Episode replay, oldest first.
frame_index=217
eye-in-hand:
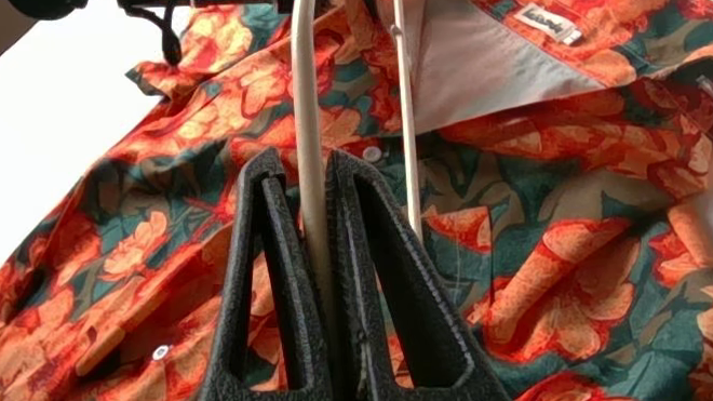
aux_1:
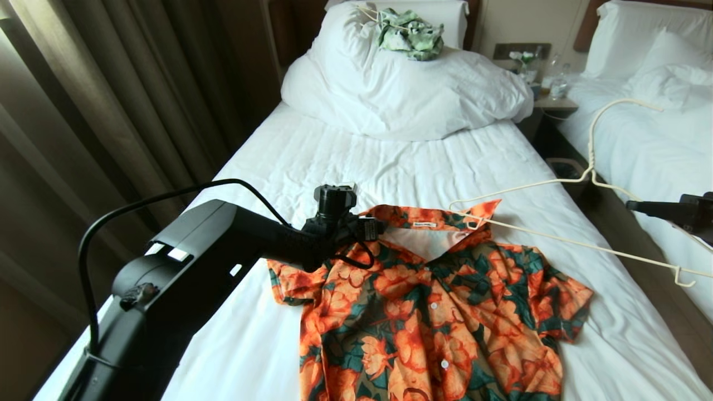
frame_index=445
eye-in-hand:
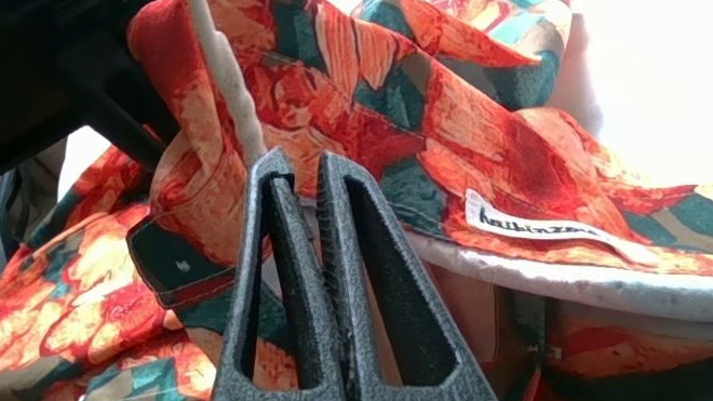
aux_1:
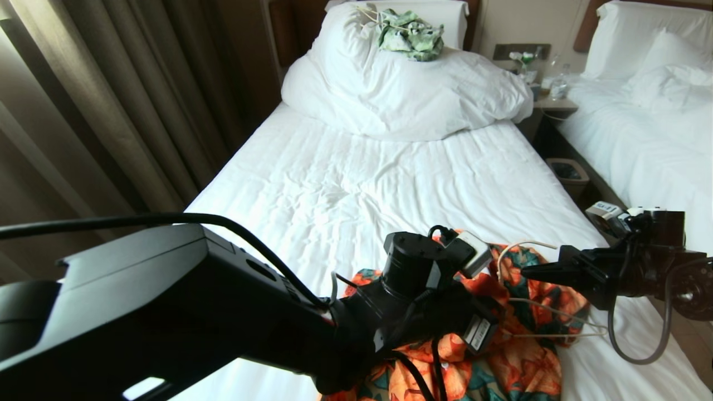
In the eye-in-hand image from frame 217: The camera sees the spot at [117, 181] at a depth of 23 inches.
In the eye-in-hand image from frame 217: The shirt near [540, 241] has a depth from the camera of 14 inches.
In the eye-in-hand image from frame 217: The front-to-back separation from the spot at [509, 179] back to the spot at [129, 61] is 12 inches.
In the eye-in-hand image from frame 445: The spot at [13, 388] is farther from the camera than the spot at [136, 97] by 6 inches.
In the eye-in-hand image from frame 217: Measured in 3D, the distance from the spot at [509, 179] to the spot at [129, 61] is 18 inches.
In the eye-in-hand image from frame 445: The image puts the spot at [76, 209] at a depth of 18 inches.
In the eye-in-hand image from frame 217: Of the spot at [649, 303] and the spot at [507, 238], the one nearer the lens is the spot at [649, 303].
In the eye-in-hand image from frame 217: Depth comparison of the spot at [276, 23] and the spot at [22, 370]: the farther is the spot at [276, 23].
